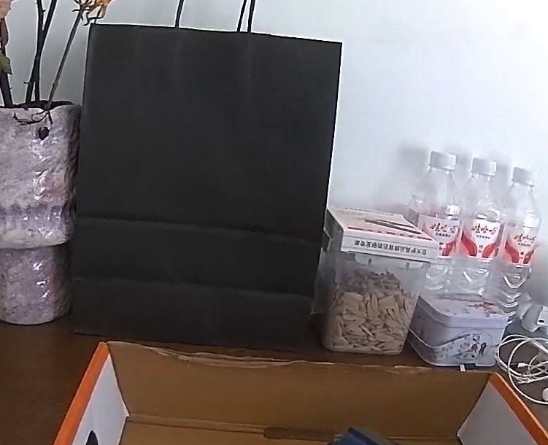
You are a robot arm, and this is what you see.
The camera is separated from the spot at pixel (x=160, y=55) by 515 millimeters.
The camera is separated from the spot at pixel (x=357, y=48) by 637 millimeters.
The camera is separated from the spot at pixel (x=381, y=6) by 629 millimeters.
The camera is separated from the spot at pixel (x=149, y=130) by 525 millimeters.
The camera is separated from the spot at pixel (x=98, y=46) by 502 millimeters.
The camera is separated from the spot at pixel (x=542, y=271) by 678 millimeters.
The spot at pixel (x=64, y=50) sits 560 millimeters from the camera.
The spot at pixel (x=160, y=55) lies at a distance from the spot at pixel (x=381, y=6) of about 288 millimeters.
